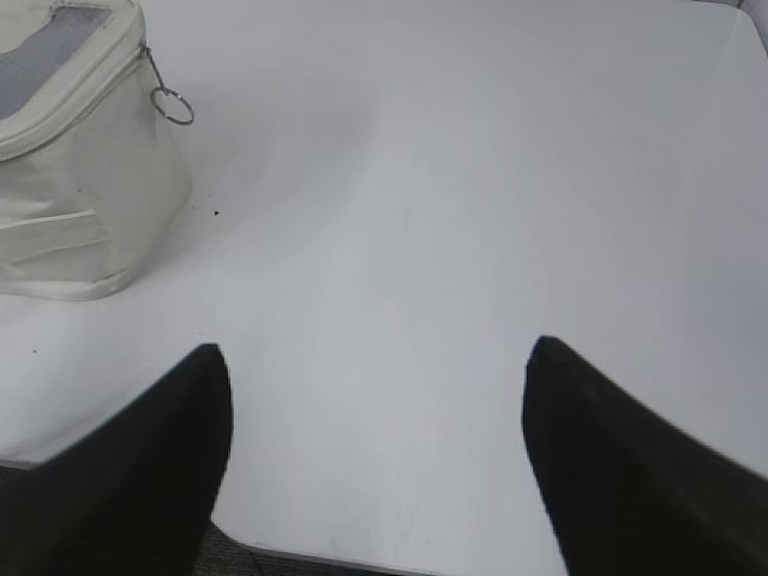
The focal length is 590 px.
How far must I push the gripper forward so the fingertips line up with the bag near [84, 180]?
approx. 216mm
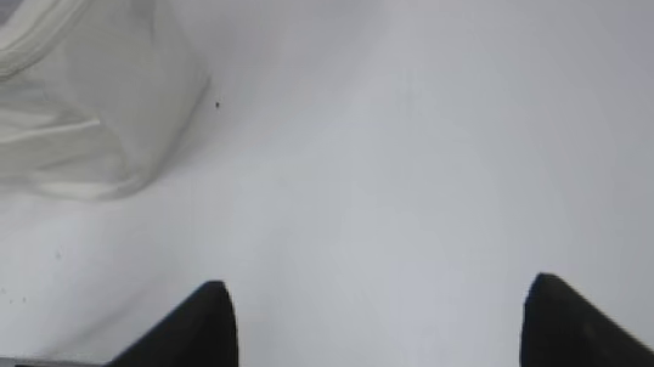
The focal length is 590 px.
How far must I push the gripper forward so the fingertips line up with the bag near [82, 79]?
approx. 230mm
